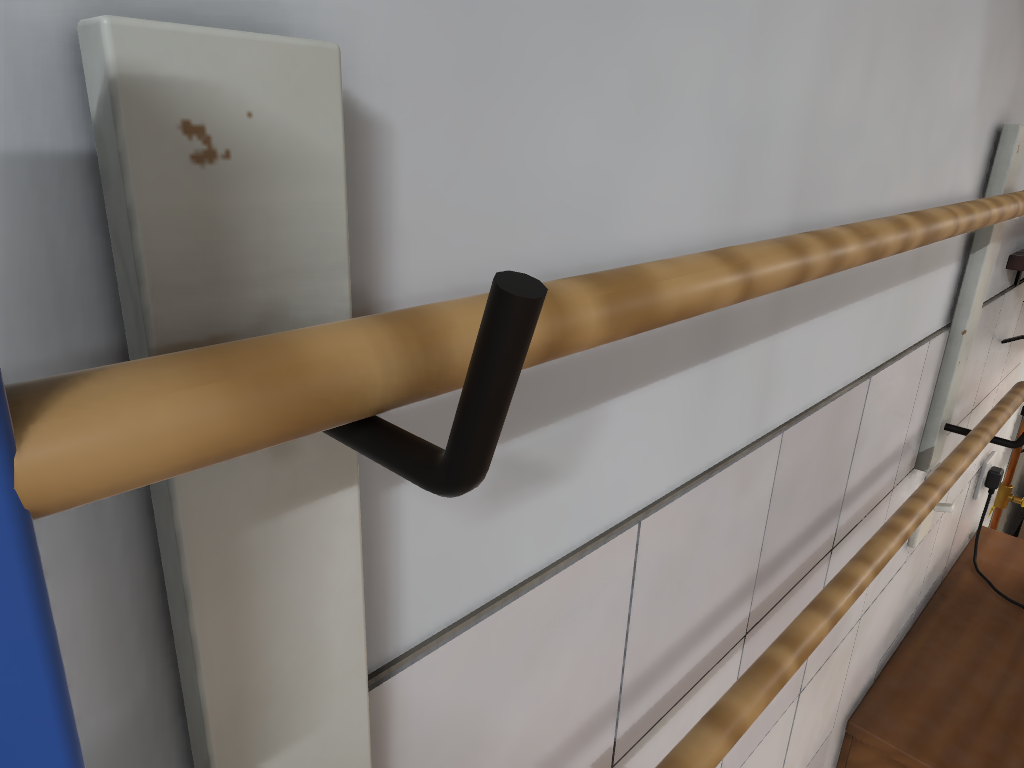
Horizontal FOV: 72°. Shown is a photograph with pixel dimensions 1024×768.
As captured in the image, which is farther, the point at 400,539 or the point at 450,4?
the point at 400,539

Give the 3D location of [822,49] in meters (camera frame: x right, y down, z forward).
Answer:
(0.197, -0.212, 0.449)

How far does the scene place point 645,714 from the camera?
51.6 cm

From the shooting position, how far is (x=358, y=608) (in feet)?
0.827

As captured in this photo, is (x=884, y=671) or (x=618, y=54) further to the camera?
(x=884, y=671)

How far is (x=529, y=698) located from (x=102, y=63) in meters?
0.353

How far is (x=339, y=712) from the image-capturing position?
0.259 meters

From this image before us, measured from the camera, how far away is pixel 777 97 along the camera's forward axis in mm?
423

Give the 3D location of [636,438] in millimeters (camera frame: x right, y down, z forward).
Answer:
(72, 32, 410)

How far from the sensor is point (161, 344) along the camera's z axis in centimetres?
17.8

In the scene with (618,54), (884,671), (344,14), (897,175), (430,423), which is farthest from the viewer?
(884,671)

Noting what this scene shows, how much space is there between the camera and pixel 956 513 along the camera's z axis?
1.368 meters

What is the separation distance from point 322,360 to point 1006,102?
965 mm

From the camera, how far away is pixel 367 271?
24.5 cm

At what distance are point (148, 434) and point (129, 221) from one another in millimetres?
70

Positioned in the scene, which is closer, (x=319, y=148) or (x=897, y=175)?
(x=319, y=148)

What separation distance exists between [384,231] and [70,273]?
98 millimetres

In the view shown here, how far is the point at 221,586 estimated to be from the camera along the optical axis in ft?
0.686

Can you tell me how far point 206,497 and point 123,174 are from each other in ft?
0.286

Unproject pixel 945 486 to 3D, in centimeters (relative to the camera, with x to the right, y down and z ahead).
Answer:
(45.0, 10.6, 73.6)

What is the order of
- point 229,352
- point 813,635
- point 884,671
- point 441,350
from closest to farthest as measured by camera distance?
point 229,352 < point 441,350 < point 813,635 < point 884,671

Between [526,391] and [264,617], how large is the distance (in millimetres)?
150

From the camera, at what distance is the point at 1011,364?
136.3 cm
